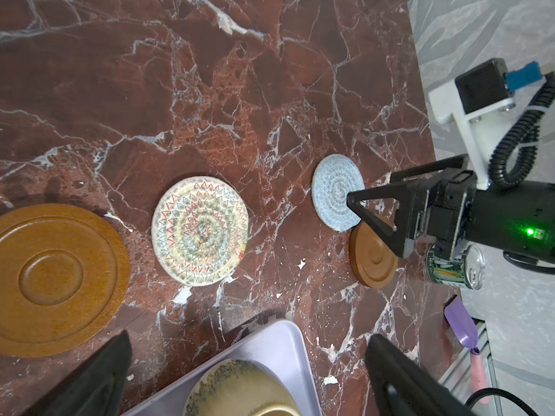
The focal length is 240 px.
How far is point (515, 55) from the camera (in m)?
0.439
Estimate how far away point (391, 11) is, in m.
0.461
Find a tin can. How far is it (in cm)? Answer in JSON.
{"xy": [462, 271], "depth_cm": 41.8}
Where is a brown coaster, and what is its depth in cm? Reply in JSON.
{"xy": [40, 276], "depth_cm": 18.9}
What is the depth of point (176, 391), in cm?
23.5
